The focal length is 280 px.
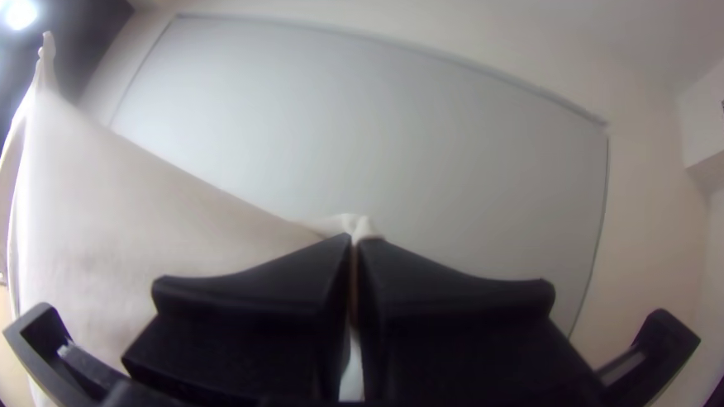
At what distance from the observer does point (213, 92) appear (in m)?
0.796

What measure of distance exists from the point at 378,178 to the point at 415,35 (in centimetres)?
46.1

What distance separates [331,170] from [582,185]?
28.88 inches

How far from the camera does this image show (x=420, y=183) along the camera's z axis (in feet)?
2.288

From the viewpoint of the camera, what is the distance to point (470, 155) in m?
0.693

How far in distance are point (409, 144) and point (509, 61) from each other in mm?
430

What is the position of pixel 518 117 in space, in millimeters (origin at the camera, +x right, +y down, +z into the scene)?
(447, -229, 690)

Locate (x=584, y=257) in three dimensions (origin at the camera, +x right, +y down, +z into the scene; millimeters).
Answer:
(642, 184, 627)

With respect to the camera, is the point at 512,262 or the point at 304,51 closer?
the point at 512,262

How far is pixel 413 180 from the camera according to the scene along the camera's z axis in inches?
27.57

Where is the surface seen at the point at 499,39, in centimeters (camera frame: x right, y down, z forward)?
(44.5, -50.4, 71.0)

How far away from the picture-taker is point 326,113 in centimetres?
74.5

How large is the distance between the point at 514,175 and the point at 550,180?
0.122 metres

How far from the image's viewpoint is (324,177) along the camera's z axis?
722 millimetres

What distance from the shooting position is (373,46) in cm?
75.7

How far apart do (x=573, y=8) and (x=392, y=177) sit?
0.918m

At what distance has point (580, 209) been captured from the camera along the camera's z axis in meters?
0.644

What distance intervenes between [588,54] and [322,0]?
0.991m

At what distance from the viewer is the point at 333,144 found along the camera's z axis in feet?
2.401
